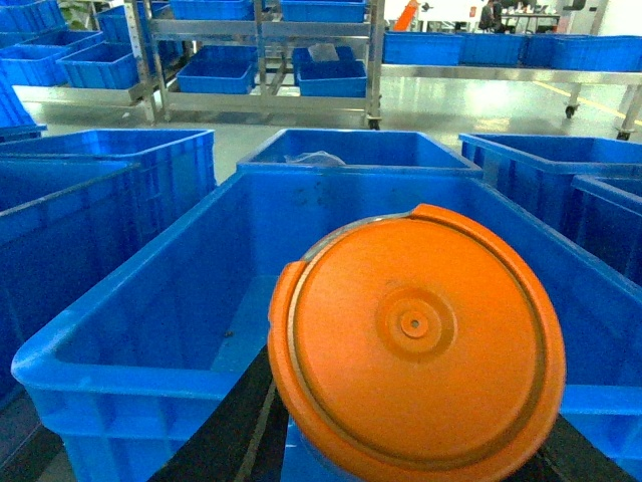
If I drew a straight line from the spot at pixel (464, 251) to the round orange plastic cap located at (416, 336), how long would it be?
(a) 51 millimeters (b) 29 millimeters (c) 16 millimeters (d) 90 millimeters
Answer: c
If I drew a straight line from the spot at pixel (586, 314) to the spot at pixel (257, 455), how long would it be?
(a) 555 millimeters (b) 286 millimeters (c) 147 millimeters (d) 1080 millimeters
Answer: b
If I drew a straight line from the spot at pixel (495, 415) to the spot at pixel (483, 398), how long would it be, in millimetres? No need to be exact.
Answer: 3 millimeters.
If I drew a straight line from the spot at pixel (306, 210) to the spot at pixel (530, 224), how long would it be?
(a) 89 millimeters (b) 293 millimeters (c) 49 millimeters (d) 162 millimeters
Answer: b
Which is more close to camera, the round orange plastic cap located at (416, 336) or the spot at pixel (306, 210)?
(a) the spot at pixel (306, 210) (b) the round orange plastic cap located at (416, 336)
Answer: b
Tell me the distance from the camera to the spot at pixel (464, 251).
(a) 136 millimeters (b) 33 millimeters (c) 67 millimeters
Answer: c
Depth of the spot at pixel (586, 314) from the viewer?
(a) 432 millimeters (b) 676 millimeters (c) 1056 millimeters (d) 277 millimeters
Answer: d
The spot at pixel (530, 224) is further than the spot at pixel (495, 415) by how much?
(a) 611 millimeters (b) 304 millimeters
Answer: b
